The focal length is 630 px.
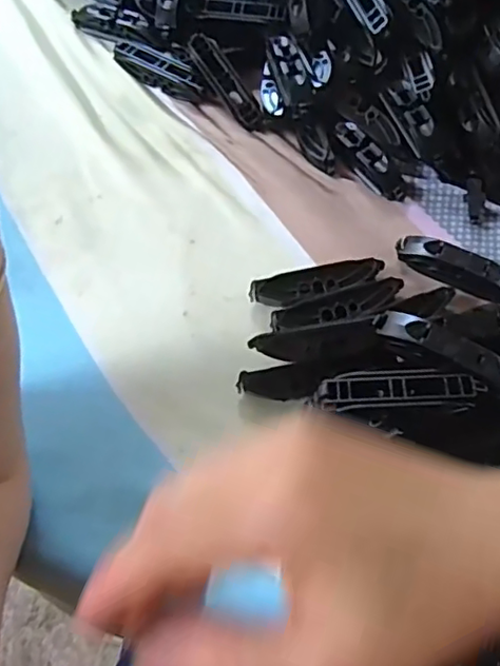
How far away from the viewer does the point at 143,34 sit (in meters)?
0.47

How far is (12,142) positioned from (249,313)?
8.55 inches

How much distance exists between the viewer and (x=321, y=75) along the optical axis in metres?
0.41

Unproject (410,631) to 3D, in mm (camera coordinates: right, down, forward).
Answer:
(42, 76, 164)

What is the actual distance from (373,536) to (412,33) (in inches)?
14.54

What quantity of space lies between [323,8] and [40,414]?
1.034ft

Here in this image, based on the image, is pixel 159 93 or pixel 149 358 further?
pixel 159 93

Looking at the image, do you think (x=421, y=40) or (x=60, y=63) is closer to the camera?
(x=421, y=40)

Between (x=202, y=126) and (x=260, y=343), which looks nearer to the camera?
(x=260, y=343)

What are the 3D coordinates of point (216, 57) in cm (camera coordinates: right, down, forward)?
(-2.3, -19.4, 43.2)

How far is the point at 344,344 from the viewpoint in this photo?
1.123 ft

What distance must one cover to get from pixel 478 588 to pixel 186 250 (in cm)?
28.0

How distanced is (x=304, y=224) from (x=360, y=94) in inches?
4.12

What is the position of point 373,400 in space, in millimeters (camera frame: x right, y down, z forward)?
(61, 32, 305)

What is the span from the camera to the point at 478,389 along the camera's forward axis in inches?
11.80

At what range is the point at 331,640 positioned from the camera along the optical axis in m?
0.17

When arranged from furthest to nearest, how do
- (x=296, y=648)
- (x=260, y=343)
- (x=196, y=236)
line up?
(x=196, y=236) > (x=260, y=343) > (x=296, y=648)

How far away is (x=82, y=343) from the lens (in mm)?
382

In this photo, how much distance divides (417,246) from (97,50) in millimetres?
290

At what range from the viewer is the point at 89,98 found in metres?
0.46

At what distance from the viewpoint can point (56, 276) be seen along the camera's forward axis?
0.40 metres

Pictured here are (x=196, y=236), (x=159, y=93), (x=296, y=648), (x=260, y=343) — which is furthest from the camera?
(x=159, y=93)

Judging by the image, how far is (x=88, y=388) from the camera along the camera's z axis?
36.6cm
